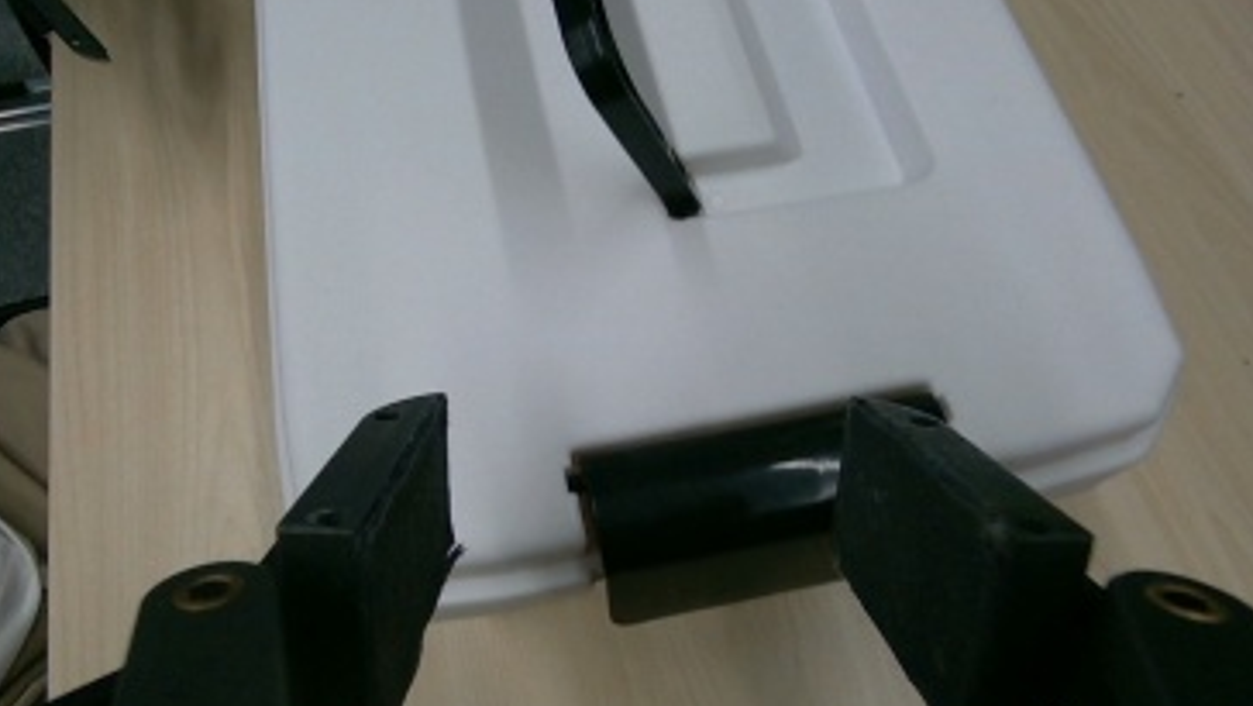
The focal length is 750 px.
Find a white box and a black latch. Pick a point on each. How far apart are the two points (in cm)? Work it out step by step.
White box: at (531, 291), depth ≈ 15.1 cm
Black latch: at (738, 497), depth ≈ 13.4 cm
Gap in the image plane ≈ 5.5 cm
Depth gap = 15.1 - 13.4 = 1.7 cm
Total distance = sqrt(gap in the image plane^2 + depth gap^2) = sqrt(5.5^2 + 1.7^2) = 5.8 cm
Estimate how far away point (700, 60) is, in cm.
17.9
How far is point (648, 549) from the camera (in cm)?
13.5
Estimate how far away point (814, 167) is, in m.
0.17
